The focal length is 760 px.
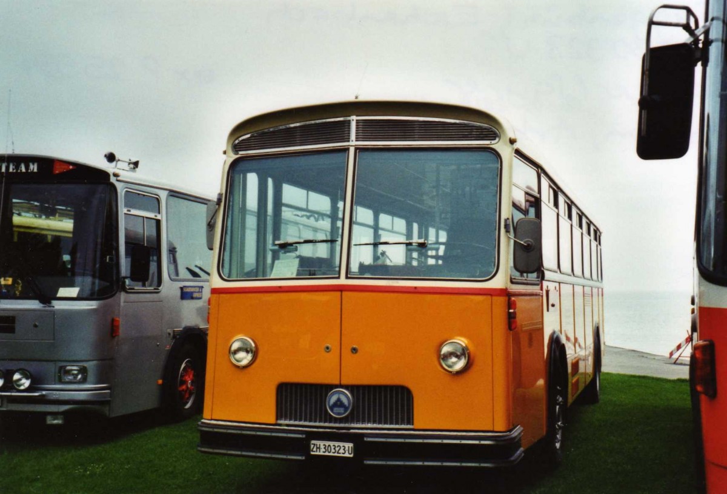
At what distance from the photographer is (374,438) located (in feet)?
17.0

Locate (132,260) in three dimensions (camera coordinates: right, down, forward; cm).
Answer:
(-243, 14, 802)

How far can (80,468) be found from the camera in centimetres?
712

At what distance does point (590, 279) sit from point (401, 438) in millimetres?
6667

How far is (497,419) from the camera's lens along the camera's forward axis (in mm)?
5176

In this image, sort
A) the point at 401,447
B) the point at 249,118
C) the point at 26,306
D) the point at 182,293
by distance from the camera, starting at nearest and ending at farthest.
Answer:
the point at 401,447 < the point at 249,118 < the point at 26,306 < the point at 182,293

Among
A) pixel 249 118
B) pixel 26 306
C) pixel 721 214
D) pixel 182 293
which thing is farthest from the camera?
pixel 182 293

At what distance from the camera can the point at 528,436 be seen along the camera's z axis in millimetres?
5859

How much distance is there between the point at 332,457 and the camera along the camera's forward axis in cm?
521

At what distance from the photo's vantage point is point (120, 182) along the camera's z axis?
8.36 metres

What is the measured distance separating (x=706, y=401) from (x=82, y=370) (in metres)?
6.14

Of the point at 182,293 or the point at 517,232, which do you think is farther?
the point at 182,293

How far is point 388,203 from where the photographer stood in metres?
5.55

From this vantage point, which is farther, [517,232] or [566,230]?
[566,230]

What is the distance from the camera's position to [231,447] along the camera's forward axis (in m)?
5.52

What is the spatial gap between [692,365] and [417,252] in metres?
2.24

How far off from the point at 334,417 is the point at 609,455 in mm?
3674

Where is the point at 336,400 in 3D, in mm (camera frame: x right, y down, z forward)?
(-189, 1076, 5336)

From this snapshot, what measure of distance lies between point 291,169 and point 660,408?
746 centimetres

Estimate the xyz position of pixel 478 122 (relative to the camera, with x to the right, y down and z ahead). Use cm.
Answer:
(85, -92, 562)

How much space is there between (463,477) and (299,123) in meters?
3.40

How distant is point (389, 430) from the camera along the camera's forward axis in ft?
17.2
